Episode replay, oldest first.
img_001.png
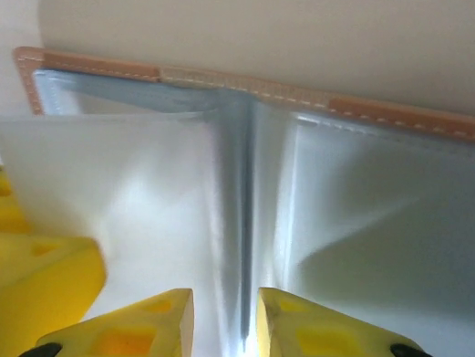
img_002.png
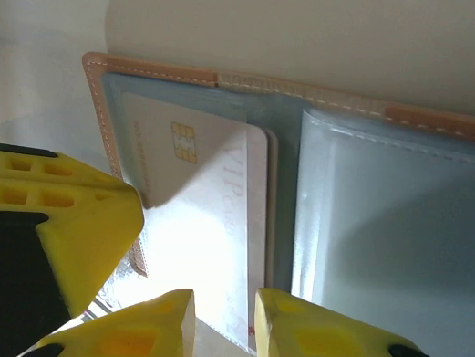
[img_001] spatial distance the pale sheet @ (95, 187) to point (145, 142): 1.8 cm
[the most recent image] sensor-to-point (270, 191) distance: 9.3 cm
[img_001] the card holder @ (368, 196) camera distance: 7.3 cm
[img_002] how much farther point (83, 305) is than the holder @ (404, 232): 3.1 cm
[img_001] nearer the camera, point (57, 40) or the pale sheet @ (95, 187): the pale sheet @ (95, 187)
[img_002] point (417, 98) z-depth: 7.1 cm
